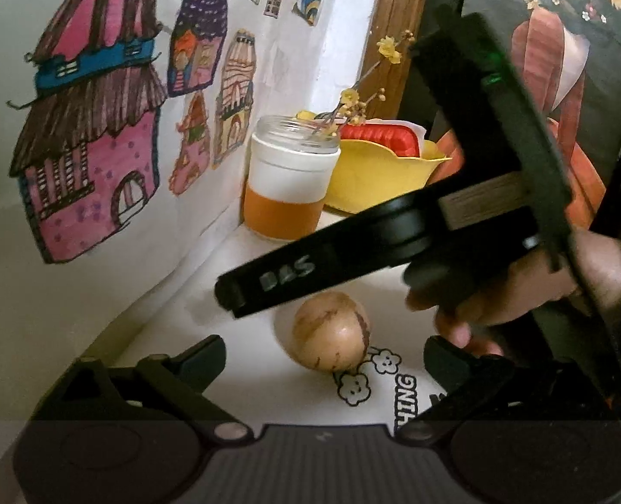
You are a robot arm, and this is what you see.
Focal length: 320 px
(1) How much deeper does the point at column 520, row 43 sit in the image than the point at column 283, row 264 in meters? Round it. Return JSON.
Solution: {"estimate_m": 0.39}
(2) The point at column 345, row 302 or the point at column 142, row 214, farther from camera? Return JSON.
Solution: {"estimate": "point at column 345, row 302"}
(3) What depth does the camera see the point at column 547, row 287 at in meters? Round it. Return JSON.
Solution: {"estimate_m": 0.09}
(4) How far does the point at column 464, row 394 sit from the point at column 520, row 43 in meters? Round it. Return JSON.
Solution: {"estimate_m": 0.84}
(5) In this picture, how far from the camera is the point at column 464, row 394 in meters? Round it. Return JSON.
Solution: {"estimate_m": 0.07}
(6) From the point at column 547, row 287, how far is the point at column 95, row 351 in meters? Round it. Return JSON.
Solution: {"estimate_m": 0.20}
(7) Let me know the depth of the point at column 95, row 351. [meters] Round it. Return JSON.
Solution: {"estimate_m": 0.13}
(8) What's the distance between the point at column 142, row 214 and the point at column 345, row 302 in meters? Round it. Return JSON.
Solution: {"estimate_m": 0.12}
